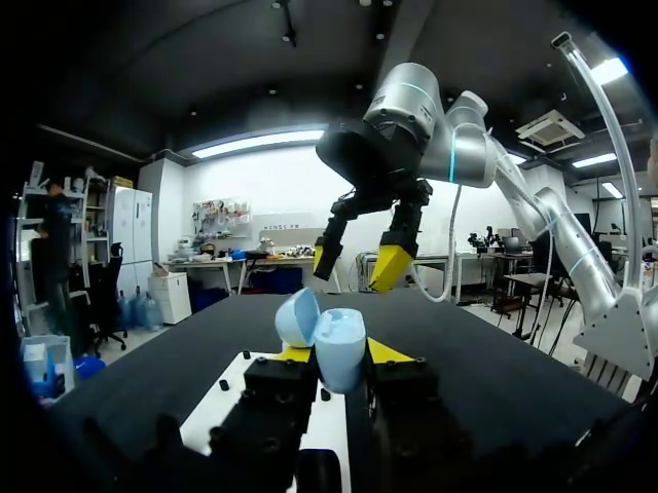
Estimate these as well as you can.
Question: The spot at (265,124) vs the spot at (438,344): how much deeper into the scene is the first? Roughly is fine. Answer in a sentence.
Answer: The difference in camera distance, the spot at (265,124) minus the spot at (438,344), is 2.3m.

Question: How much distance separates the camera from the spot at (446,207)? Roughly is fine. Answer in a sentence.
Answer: From the viewpoint of this photo, the spot at (446,207) is 3.1m away.

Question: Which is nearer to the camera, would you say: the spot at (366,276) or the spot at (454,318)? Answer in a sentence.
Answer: Comparing the spot at (366,276) and the spot at (454,318), the smaller distance from the camera belongs to the spot at (454,318).

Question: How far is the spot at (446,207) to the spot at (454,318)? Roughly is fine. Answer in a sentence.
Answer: A straight line from the spot at (446,207) to the spot at (454,318) would be 3.1m long.

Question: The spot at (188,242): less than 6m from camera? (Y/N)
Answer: Y

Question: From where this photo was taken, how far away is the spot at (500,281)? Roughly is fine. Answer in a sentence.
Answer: The z-distance from the camera to the spot at (500,281) is 2.9m.

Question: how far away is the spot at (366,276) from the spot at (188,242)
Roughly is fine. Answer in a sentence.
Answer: The straight-line distance between the spot at (188,242) and the spot at (366,276) is 2.9m.

